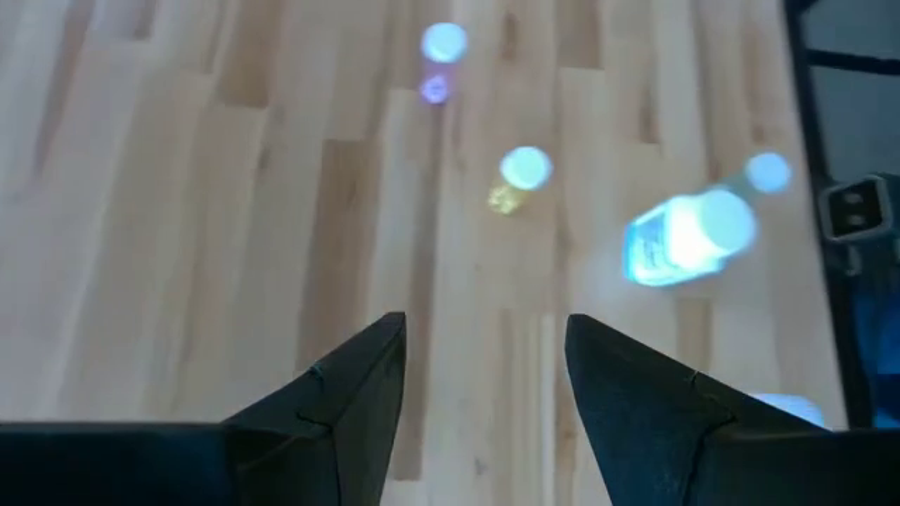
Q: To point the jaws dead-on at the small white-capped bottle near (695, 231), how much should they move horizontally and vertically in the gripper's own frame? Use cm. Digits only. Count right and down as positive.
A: [+13.3, +2.2]
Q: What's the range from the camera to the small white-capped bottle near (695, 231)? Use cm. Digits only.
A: 26.8
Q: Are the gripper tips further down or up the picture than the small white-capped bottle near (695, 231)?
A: down
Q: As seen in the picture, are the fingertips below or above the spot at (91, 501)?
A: above
